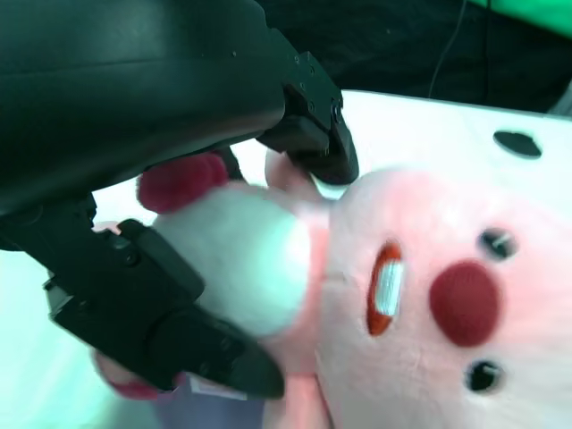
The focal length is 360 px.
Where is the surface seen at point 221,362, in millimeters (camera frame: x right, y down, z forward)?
(-18, 38, 91)

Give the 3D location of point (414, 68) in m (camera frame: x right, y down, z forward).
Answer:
(0.237, -0.281, 0.676)

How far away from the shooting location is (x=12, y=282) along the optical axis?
21.9 centimetres

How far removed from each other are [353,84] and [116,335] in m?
0.70

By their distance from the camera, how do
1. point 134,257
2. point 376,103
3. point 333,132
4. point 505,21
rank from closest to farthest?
point 134,257
point 333,132
point 376,103
point 505,21

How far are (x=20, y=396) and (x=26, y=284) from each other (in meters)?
0.07

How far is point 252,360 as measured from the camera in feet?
0.32

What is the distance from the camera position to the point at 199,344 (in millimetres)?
88

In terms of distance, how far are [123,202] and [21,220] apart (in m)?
0.23

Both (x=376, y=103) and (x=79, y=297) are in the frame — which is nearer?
(x=79, y=297)

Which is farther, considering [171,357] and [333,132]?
[333,132]

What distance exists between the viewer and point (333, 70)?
0.69 m

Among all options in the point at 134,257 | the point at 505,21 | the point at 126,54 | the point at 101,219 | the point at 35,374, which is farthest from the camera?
the point at 505,21

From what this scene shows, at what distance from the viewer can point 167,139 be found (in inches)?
2.62

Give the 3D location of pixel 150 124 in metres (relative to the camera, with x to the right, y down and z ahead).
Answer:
(-0.025, -0.016, 0.063)

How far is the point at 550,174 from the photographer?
0.39 m

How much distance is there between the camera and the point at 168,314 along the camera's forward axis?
0.08m

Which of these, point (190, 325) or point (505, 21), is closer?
point (190, 325)

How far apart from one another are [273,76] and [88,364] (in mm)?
190

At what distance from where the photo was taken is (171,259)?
0.280 ft

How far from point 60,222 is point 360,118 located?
0.39m

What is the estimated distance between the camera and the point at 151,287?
0.08 metres

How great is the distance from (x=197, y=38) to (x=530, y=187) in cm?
40.5
